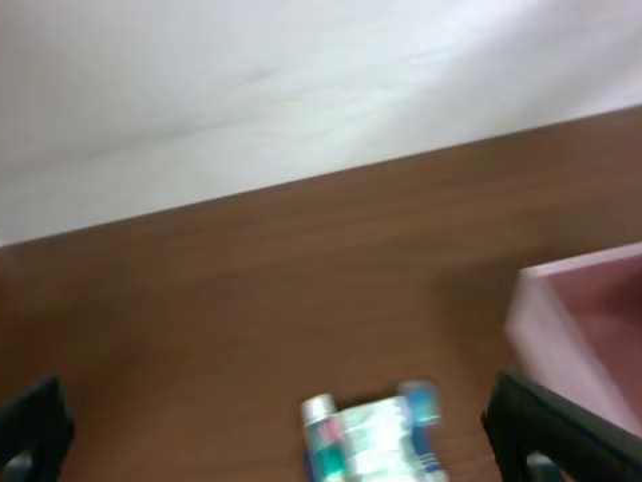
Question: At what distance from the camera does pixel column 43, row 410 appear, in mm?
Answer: 80 mm

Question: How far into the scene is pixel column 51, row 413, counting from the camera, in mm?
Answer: 83 mm

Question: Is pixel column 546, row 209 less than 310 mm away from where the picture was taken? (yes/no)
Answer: no

